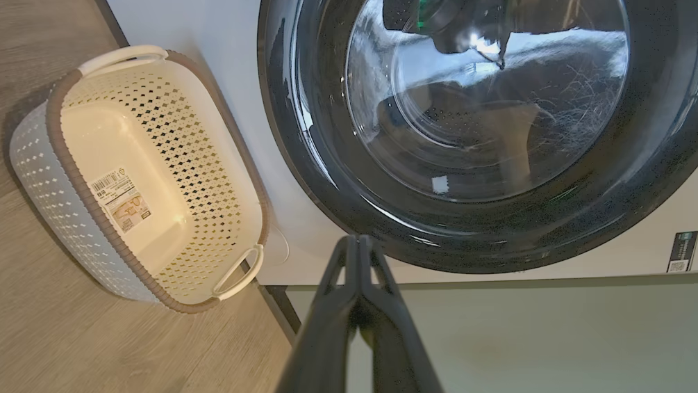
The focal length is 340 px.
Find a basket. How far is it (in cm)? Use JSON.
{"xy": [136, 172], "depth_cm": 49.3}
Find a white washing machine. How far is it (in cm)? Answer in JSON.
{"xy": [519, 113], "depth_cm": 38.7}
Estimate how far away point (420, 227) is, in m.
0.456
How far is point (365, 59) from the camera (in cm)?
41.4
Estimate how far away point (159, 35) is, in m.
0.459
